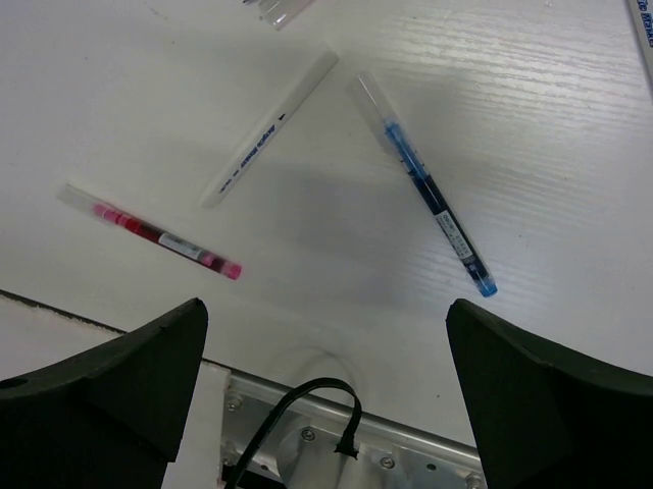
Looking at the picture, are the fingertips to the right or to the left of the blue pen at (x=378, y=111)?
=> Left
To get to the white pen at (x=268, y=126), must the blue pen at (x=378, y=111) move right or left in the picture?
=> Left
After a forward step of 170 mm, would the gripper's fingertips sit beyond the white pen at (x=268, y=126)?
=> Yes
